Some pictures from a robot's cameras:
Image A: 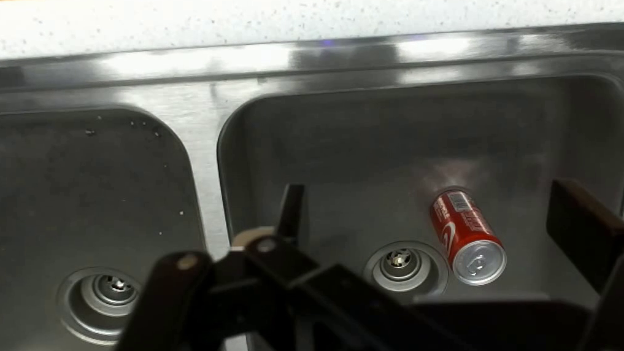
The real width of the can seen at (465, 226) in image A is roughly 52 mm.
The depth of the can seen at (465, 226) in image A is 466 mm.
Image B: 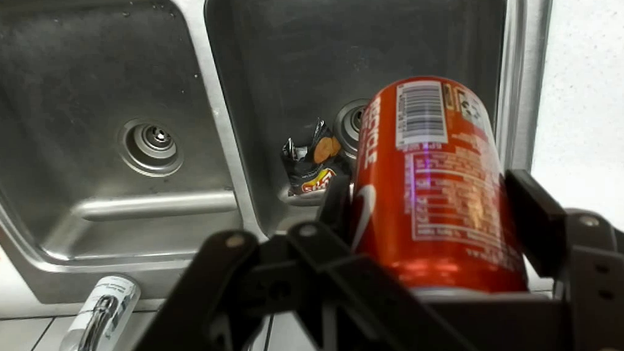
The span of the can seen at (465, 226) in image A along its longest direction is 114 mm.
